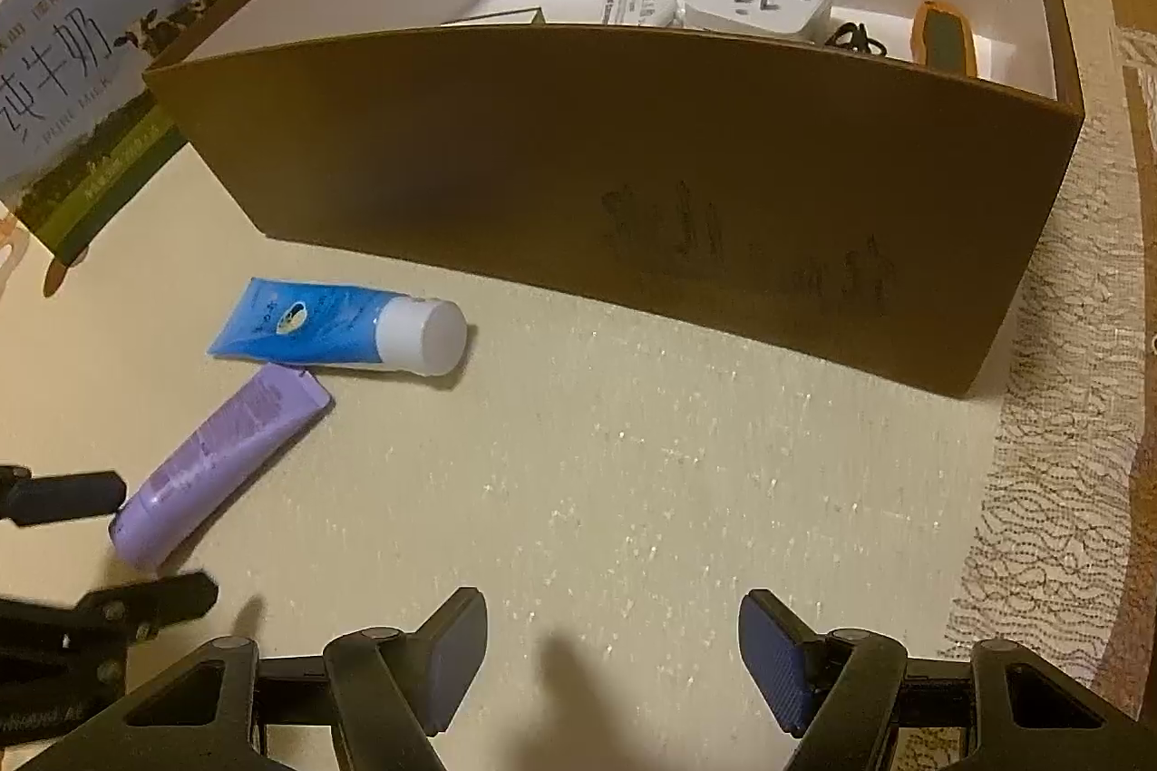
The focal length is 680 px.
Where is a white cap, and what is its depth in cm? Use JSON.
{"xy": [422, 337], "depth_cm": 22.5}
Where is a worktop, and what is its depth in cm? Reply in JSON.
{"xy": [661, 467], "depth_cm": 21.5}
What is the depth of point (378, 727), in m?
0.069
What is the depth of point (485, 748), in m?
0.185
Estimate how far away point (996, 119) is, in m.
0.111
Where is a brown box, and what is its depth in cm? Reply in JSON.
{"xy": [616, 195], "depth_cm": 18.9}
